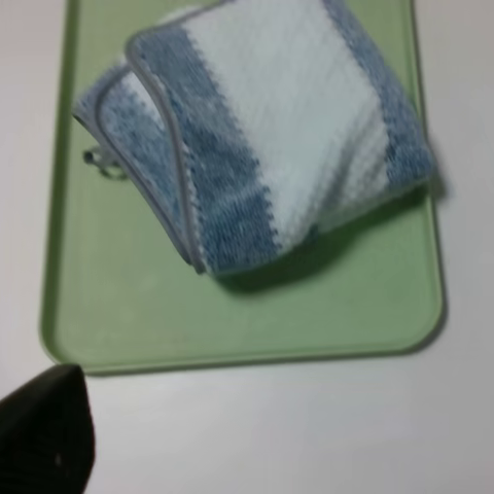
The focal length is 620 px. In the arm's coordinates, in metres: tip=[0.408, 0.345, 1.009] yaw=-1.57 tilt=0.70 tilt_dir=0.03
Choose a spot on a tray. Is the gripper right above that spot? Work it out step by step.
Tray: pixel (127, 309)
Where the gripper would land: (342, 429)
Gap right in the picture ~ -0.147 m
Gap up in the picture ~ 0.082 m
Picture right, in the arm's axes = (cos(yaw), sin(yaw)) = (cos(-1.57), sin(-1.57)) = (0.001, -1.000)
Picture up, in the arm's axes = (-sin(yaw), cos(yaw)) = (1.000, 0.001)
Move = gap right * picture right + gap up * picture up = -0.147 * (0.001, -1.000) + 0.082 * (1.000, 0.001) = (0.082, 0.147) m
Goal = tip + move = (0.408, 0.345) + (0.082, 0.147) = (0.490, 0.492) m
Distance to move = sqrt(0.082**2 + 0.147**2) = 0.168 m
Lined up (within 0.02 m)? 0.168 >= 0.02, so no
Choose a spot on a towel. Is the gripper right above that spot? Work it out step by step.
Towel: pixel (261, 124)
Where the gripper would land: (342, 429)
Gap right in the picture ~ -0.048 m
Gap up in the picture ~ 0.188 m
Picture right, in the arm's axes = (cos(yaw), sin(yaw)) = (cos(-1.57), sin(-1.57)) = (0.001, -1.000)
Picture up, in the arm's axes = (-sin(yaw), cos(yaw)) = (1.000, 0.001)
Move = gap right * picture right + gap up * picture up = -0.048 * (0.001, -1.000) + 0.188 * (1.000, 0.001) = (0.188, 0.048) m
Goal = tip + move = (0.408, 0.345) + (0.188, 0.048) = (0.596, 0.393) m
Distance to move = sqrt(0.188**2 + 0.048**2) = 0.194 m
Lined up (within 0.02 m)? 0.194 >= 0.02, so no
